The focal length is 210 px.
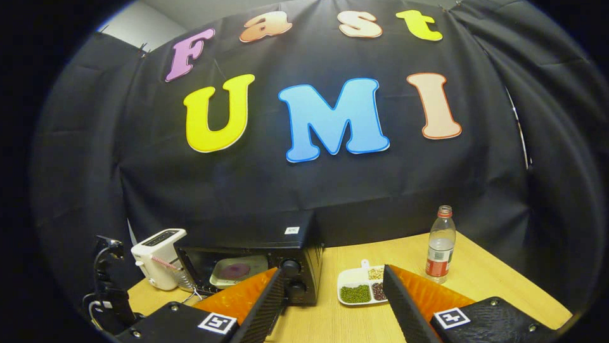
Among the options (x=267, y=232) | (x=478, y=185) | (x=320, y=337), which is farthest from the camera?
(x=478, y=185)

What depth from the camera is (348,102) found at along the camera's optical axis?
0.622m

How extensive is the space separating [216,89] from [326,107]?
0.449 metres

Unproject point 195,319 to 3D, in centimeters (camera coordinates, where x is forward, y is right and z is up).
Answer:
(5.6, -5.1, -6.9)

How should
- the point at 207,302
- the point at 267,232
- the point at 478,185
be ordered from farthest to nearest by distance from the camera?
1. the point at 478,185
2. the point at 267,232
3. the point at 207,302

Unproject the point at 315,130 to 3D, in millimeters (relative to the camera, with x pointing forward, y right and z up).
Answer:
(643, 32, 148)

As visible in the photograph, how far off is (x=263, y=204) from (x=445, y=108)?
75.7cm

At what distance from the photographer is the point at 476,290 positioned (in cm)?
24.6

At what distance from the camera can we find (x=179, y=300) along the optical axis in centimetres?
38.1

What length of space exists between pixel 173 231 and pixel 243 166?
0.371 m

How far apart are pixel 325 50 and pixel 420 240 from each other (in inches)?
33.45

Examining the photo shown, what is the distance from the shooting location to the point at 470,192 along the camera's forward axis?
56.3 cm

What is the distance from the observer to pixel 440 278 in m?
0.324

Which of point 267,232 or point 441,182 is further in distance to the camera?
point 441,182

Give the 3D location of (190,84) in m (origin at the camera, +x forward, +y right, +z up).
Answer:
(0.715, -0.509, 0.435)

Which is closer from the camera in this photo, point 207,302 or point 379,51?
point 207,302

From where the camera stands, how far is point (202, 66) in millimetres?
709

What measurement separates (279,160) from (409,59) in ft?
2.156

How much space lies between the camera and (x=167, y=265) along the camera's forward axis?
0.432 metres

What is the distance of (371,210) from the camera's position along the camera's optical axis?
0.632 m

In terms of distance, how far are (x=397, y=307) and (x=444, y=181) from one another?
25.98 inches

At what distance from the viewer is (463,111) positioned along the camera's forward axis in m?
0.559

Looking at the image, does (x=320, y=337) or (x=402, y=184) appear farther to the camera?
(x=402, y=184)
